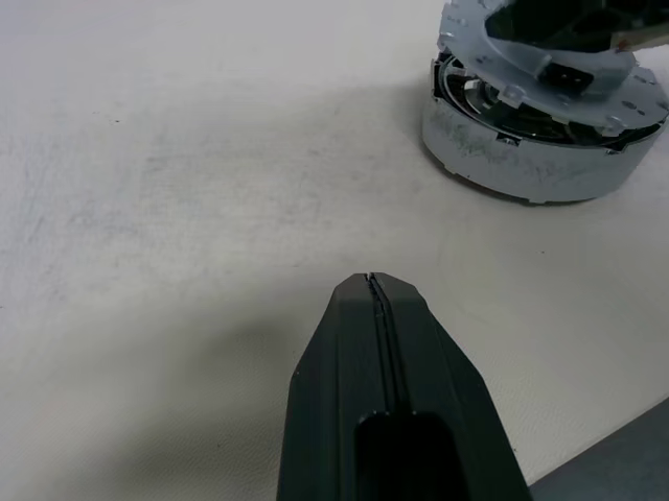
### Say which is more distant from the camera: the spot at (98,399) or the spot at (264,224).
The spot at (264,224).

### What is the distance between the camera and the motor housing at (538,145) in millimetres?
147 mm.

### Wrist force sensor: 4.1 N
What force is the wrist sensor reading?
4.1 N

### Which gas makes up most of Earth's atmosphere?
Nitrogen

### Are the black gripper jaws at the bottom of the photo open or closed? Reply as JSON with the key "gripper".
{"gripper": "closed"}

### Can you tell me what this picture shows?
A black gripper points across a pale tabletop, with a round grey mechanical part in the upper right whose top piece sits tilted over its base.

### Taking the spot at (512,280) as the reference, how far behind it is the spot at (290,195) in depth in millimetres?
28 mm.

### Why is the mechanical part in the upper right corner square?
It isn't square; it's round.

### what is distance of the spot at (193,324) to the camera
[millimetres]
127 mm.

